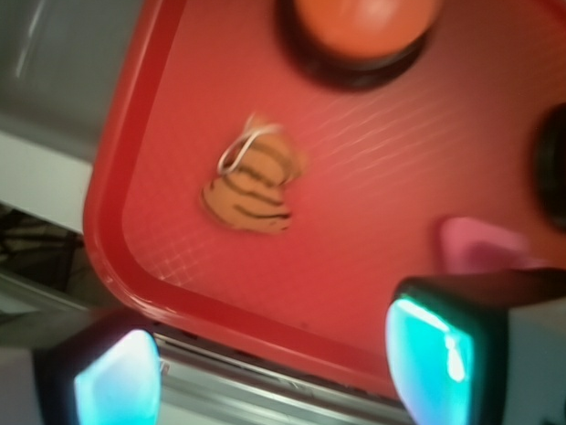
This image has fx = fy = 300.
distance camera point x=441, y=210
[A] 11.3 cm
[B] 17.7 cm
[B]
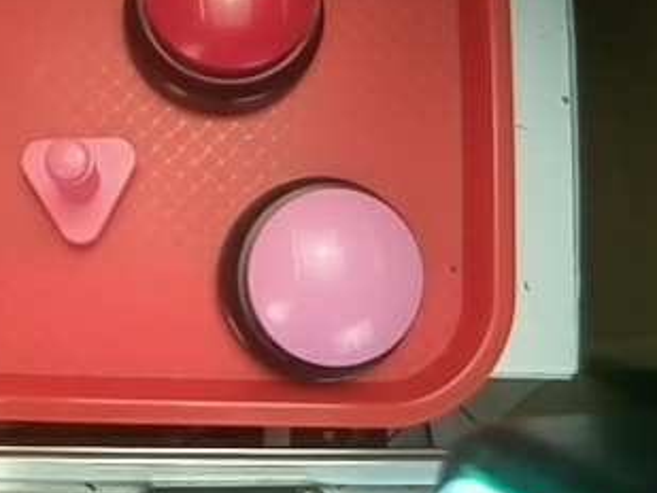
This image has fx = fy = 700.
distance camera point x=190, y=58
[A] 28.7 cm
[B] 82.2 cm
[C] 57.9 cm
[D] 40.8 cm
[A]
